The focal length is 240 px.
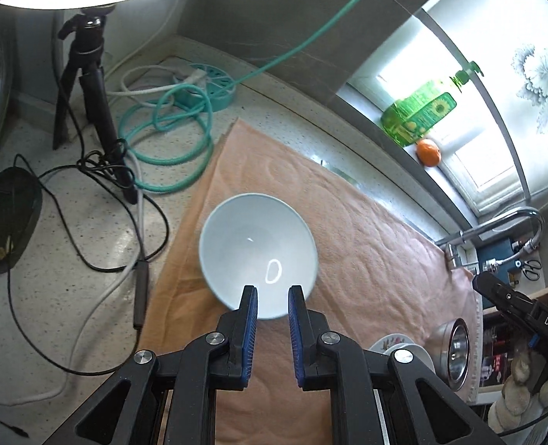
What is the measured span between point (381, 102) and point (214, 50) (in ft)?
1.356

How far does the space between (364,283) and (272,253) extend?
0.549 feet

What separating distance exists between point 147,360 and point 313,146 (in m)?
0.452

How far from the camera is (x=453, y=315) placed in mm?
434

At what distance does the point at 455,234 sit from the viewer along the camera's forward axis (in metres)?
0.481

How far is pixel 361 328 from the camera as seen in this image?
288mm

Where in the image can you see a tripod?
(88, 66)

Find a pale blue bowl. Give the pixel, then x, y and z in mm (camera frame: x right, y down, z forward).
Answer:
[258, 256], at (-15, 33, 229)

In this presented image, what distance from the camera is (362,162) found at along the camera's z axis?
52.0 cm

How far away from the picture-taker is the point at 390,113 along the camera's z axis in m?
0.454

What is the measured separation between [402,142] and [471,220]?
483mm

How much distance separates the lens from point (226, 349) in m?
0.075

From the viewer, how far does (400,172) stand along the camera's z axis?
53.2 centimetres

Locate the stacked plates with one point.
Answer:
[422, 356]

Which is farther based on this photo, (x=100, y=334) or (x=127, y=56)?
(x=127, y=56)

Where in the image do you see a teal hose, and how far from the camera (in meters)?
(170, 128), 0.310 meters

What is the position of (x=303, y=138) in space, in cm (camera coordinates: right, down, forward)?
(5.7, -16.6, 44.6)

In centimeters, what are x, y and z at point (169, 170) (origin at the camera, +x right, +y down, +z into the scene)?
(-13.6, -6.8, 28.6)

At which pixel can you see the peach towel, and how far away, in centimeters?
(356, 268), 32.3 centimeters

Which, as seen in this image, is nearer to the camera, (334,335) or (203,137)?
(334,335)

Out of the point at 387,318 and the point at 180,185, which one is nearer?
the point at 180,185

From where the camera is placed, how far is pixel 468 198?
2.174ft
